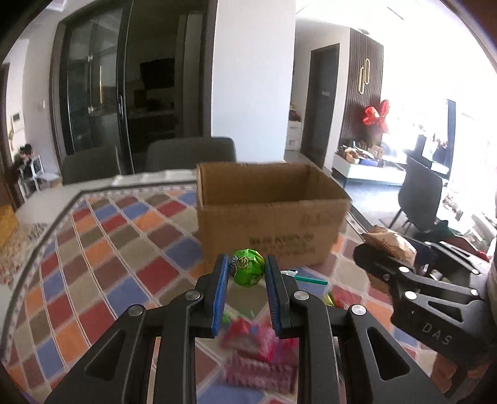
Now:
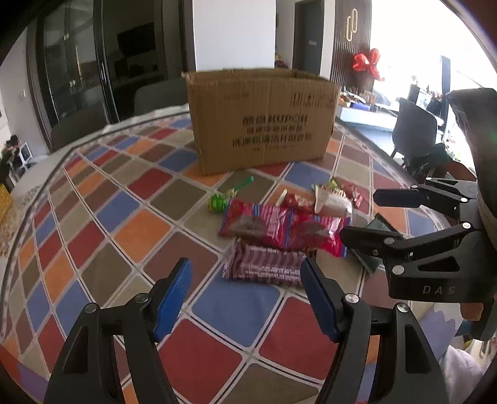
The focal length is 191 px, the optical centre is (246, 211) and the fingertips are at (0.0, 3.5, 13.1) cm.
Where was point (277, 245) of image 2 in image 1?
[267, 360]
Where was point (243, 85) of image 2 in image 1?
[252, 212]
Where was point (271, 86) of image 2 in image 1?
[280, 211]
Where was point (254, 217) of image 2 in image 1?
[250, 336]
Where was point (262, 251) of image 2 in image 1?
[254, 365]
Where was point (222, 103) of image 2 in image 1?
[230, 227]
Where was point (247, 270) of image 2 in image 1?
[241, 377]
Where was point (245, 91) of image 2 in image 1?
[254, 217]
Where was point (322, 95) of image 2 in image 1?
[332, 214]
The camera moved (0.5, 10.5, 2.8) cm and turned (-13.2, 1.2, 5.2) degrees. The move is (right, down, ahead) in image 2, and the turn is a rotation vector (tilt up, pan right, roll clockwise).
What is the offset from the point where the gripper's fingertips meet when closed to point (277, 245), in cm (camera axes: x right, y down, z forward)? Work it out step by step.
In image 1: (267, 360)
Lens distortion: too large to triangulate
Depth by eye ~ 20.2 cm
Right of the camera = (x - centre x) * depth / focal length = (277 - 246) * 20.2 / 191 = 3.3 cm
Down from the camera = (y - centre y) * depth / focal length = (245 - 211) * 20.2 / 191 = 3.6 cm
From the fingertips = (right, down, depth) - fingertips = (3.3, 3.6, 20.2) - (0.0, 3.5, 13.1) = (3.3, 0.1, 7.1) cm
Would the fingertips close on that exact spot? no
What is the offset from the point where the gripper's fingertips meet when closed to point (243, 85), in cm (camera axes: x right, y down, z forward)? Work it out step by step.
In image 1: (252, 212)
Lens distortion: too large to triangulate
Depth by eye ~ 20.2 cm
Right of the camera ~ -0.3 cm
Down from the camera ~ -15.8 cm
From the fingertips = (right, down, depth) - fingertips = (-0.3, -15.8, 20.2) - (0.0, 3.5, 13.1) = (-0.3, -19.3, 7.1) cm
Would the fingertips close on that exact spot? no
